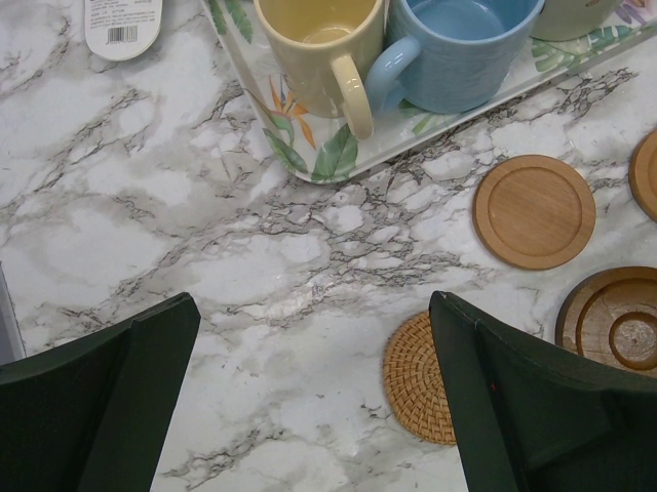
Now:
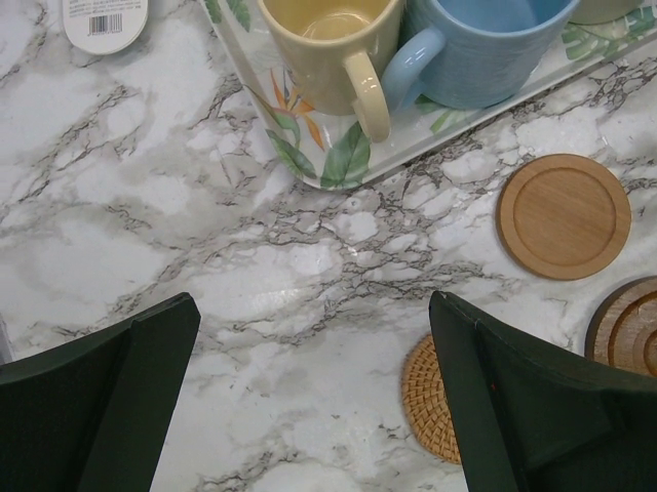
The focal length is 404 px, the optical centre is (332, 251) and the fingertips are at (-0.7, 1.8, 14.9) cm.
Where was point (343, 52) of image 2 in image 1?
[330, 56]
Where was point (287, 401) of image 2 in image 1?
[275, 381]
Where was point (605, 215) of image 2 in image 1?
[572, 211]
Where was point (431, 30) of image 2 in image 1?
[408, 38]
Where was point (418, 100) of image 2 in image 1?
[401, 105]
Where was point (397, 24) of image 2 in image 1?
[380, 35]
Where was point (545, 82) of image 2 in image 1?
[516, 90]
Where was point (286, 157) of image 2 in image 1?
[280, 153]
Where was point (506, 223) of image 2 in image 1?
[481, 217]
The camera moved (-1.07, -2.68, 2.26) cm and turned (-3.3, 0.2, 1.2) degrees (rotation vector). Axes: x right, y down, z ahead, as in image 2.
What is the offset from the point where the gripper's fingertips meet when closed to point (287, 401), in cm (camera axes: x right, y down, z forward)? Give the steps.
Same point in image 1: (275, 381)
Lens distortion: small
Corrected for the turn = (275, 381) rotated by (3.3, -0.2, -1.2) degrees = (277, 357)
Shift in y = 357 - 401 = -44 px
Pixels from centre = 357 - 251 = 106 px
Depth = (focal length * move down - pixels from centre * move ahead) / shift = (404 * (-2.68) - 106 * 2.26) / (-44) = (-1082.72 - 239.56) / (-44) = -1322.28 / (-44) = 30.1 cm
Right of the camera = (x - centre x) * depth / focal length = (287 - 332) * 30.1 / 404 = -3.4 cm
Down from the camera = (y - centre y) * depth / focal length = (401 - 251) * 30.1 / 404 = 11.2 cm
Offset = (right, down, depth) - fingertips = (-3.4, 11.2, 30.1) - (-0.7, 1.8, 14.9) = (-2.7, 9.4, 15.2) cm
Would closing now pinch that exact spot? no
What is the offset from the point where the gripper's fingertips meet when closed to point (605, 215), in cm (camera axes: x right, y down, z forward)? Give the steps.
Same point in image 1: (572, 211)
Lens distortion: small
Corrected for the turn = (572, 211) rotated by (3.3, -0.2, -1.2) degrees = (571, 182)
Shift in x = 571 - 605 = -34 px
Pixels from centre = 571 - 332 = 239 px
Depth = (focal length * move right - pixels from centre * move ahead) / shift = (404 * (-1.07) - 239 * 2.26) / (-34) = (-432.28 - 540.14) / (-34) = -972.42 / (-34) = 28.6 cm
Right of the camera ≈ 19.6 cm
Down from the camera ≈ -2.6 cm
Offset = (right, down, depth) - fingertips = (19.6, -2.6, 28.6) - (-0.7, 1.8, 14.9) = (20.3, -4.4, 13.7) cm
Would closing now pinch that exact spot? no
